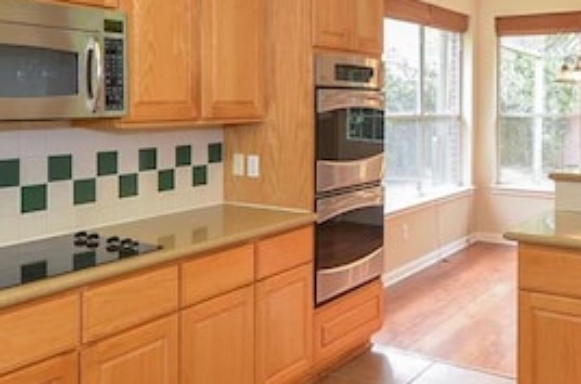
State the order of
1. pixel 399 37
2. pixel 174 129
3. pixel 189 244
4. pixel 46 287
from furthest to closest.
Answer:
pixel 399 37 > pixel 174 129 > pixel 189 244 > pixel 46 287

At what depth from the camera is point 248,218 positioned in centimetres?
321

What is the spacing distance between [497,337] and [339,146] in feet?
5.33

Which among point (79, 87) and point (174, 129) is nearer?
point (79, 87)

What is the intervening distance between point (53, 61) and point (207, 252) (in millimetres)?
937

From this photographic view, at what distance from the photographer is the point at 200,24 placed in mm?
2970

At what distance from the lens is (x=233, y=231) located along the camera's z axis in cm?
293

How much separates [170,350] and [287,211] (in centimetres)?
93

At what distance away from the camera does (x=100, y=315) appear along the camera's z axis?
7.86 ft

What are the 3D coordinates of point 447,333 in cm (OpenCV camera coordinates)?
(101, 88, 399)

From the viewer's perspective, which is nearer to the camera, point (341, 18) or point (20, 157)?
point (20, 157)

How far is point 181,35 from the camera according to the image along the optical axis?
9.48 ft

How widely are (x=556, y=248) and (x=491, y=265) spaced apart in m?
2.99

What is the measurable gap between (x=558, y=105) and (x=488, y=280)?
6.40ft

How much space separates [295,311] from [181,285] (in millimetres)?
774

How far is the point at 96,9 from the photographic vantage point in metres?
2.53

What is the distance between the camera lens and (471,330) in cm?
399

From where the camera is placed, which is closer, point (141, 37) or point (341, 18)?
point (141, 37)

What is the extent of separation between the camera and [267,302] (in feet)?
10.1

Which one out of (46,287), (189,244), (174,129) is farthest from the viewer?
(174,129)

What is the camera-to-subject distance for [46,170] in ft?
9.38

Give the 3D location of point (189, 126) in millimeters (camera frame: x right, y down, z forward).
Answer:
(-471, -335, 3211)

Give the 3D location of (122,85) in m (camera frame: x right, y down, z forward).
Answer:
(-0.65, -0.44, 2.64)
